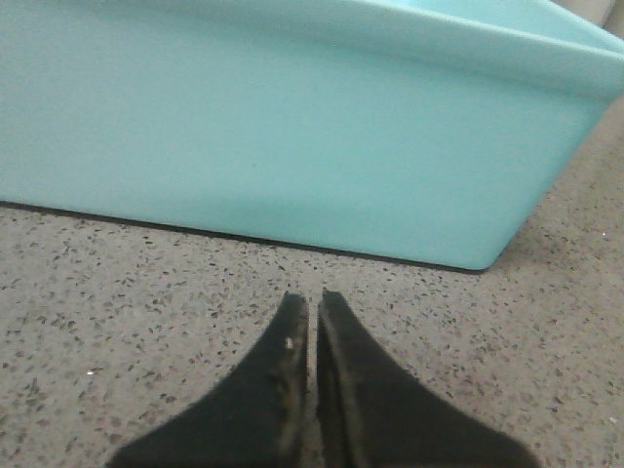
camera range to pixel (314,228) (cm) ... 19
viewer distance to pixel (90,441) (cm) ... 13
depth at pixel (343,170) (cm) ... 17
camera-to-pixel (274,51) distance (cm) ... 14
